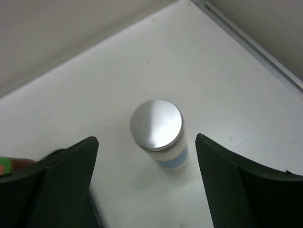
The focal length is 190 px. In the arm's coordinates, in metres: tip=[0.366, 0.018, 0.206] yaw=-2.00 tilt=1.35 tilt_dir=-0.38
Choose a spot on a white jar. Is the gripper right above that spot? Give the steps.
White jar: pixel (156, 124)
Going straight down, the gripper lands at: (159, 156)
Error right in the picture ≈ 0.001 m
Error up in the picture ≈ 0.029 m
Picture right, in the arm's axes = (cos(yaw), sin(yaw)) = (cos(-2.00), sin(-2.00)) = (-0.416, -0.909)
Picture up, in the arm's axes = (-sin(yaw), cos(yaw)) = (0.909, -0.416)
Move = error right × picture right + error up × picture up = 0.001 × (-0.416, -0.909) + 0.029 × (0.909, -0.416) = (0.026, -0.013) m
New position = tip + move = (0.366, 0.018) + (0.026, -0.013) = (0.392, 0.005) m
Distance to move = √(0.026² + (-0.013)²) = 0.029 m
Lined up (within 0.02 m)? 0.029 ≥ 0.02, so no
